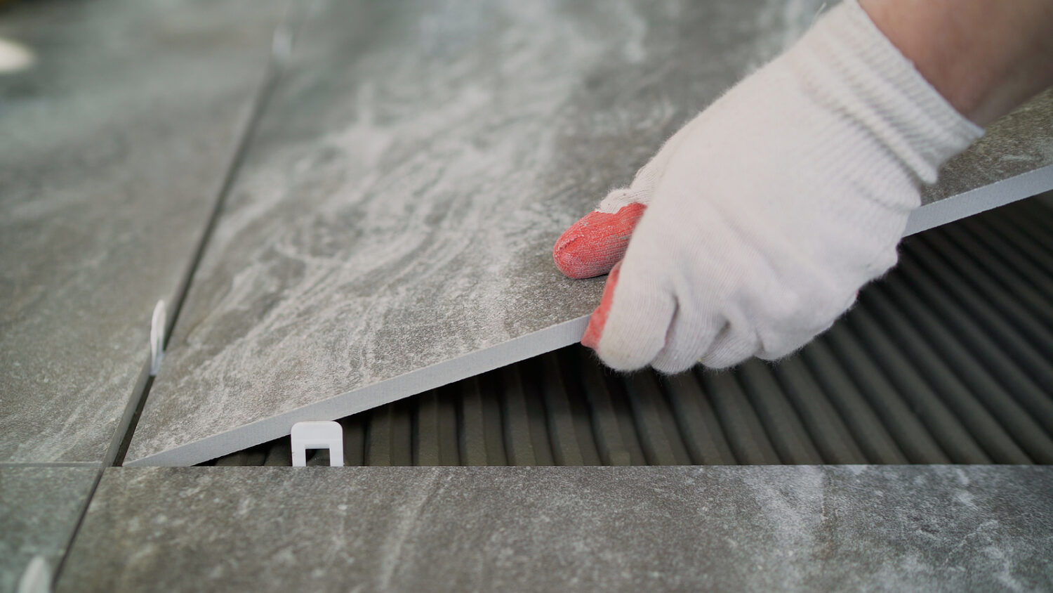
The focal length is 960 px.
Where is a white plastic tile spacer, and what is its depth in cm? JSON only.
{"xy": [157, 338], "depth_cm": 40.5}
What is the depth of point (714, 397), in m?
0.39
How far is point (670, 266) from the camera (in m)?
0.31
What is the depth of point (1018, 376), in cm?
38.6
